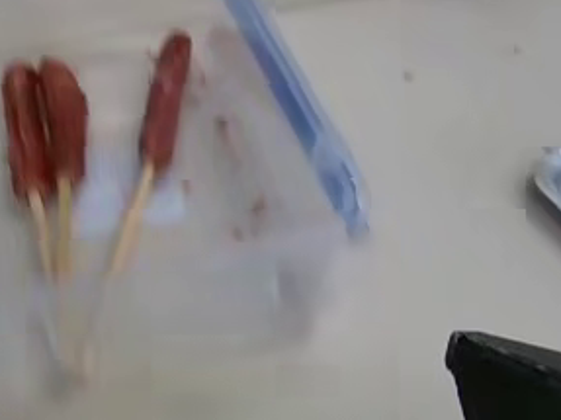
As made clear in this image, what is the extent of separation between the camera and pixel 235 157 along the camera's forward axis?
312mm

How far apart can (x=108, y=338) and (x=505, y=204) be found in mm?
154

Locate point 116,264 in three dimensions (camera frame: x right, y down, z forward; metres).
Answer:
(-0.058, 0.019, 0.268)

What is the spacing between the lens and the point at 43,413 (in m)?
0.23

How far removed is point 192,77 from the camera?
344 millimetres

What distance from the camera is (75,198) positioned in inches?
11.27

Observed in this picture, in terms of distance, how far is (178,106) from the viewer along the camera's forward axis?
0.32 metres

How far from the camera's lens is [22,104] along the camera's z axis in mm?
299

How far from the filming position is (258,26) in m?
0.33

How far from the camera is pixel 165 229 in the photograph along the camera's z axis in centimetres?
28.4

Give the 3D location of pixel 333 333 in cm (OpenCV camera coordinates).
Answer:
(1.6, 4.0, 25.3)

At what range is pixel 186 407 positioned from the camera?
23.0 centimetres

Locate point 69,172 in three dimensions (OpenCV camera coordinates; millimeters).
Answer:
(-79, -14, 285)
